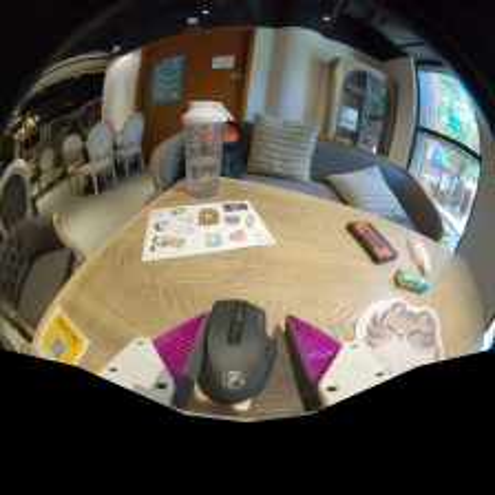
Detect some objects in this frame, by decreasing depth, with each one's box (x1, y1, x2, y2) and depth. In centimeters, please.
white dining chair: [115, 113, 144, 179]; 208.8 cm
white dining chair: [77, 122, 117, 197]; 173.3 cm
gray sofa: [146, 122, 444, 241]; 112.9 cm
striped pillow: [245, 113, 320, 181]; 111.4 cm
black backpack: [221, 122, 243, 179]; 106.7 cm
striped pillow: [325, 166, 407, 221]; 99.9 cm
white sticker sheet: [141, 201, 276, 261]; 33.5 cm
clear plastic bottle: [183, 102, 232, 197]; 31.5 cm
cat shaped coaster: [318, 343, 393, 407]; 7.1 cm
cat shaped coaster: [97, 338, 175, 407]; 6.9 cm

